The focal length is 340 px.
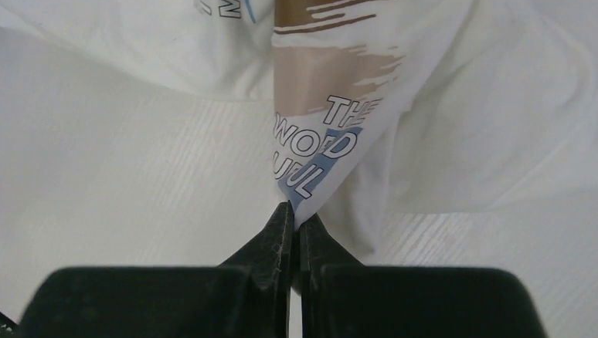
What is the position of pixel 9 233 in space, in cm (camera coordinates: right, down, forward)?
(-21.2, 4.7, 24.4)

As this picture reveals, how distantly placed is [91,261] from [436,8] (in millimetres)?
257

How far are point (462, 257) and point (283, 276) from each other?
0.14m

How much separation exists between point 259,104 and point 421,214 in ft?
0.36

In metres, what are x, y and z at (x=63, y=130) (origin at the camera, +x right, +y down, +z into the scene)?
(-0.157, -0.025, 0.223)

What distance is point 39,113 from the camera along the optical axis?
225 mm

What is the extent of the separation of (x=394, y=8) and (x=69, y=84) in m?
0.21

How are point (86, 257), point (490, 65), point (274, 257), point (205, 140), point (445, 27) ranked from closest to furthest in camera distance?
point (274, 257)
point (445, 27)
point (490, 65)
point (205, 140)
point (86, 257)

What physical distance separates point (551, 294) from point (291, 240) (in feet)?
0.52

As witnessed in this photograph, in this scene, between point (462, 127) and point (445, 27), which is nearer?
point (445, 27)

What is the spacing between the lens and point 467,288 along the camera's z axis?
0.03 metres

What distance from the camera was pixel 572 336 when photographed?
173mm

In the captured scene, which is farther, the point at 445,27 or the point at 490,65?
the point at 490,65

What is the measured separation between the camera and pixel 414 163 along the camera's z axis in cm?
17.9

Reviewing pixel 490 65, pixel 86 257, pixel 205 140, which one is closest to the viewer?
pixel 490 65

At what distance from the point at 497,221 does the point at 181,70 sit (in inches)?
7.34

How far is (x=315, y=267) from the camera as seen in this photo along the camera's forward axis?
79mm

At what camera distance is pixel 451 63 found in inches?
6.32

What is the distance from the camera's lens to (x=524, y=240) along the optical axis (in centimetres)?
17.2

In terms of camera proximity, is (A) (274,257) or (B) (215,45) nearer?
(A) (274,257)

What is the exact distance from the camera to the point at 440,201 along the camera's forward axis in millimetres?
178

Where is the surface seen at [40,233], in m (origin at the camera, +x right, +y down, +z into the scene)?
(-0.185, 0.046, 0.238)

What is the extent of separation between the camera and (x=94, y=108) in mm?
216
